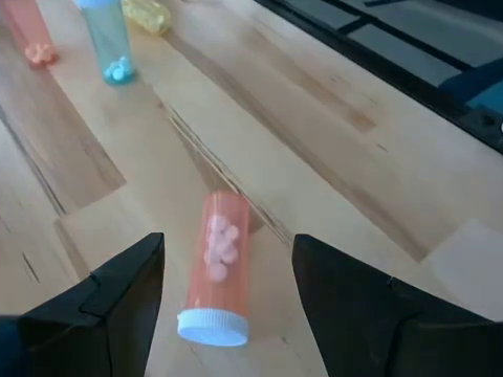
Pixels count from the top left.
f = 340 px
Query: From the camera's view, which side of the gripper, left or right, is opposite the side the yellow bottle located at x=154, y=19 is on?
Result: Right.
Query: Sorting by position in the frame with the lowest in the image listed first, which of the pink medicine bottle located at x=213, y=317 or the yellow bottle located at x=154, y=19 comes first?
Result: The pink medicine bottle.
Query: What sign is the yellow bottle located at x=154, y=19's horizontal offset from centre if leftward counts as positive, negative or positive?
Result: Positive.
